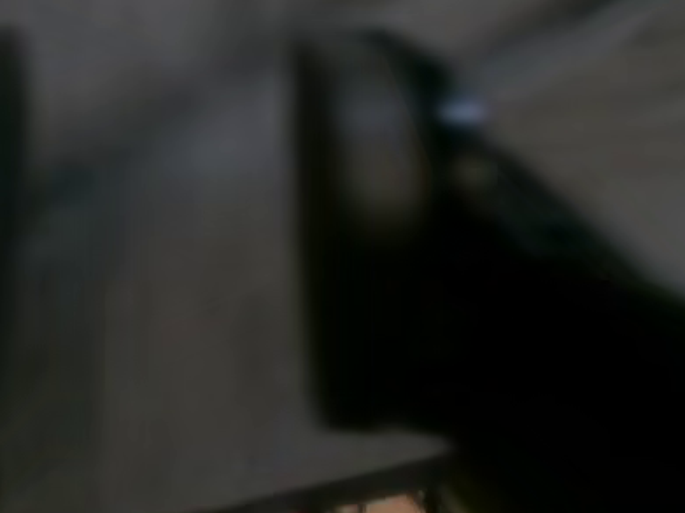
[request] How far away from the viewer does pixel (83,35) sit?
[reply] ~17.6 cm
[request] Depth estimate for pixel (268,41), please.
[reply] ~18.8 cm
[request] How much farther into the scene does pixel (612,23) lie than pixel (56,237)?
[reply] ~3.0 cm
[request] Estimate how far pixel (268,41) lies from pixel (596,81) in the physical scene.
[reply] ~7.4 cm
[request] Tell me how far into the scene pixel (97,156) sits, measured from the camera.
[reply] ~18.2 cm
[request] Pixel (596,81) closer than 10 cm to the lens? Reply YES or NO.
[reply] NO
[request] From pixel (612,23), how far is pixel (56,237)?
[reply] ~12.7 cm
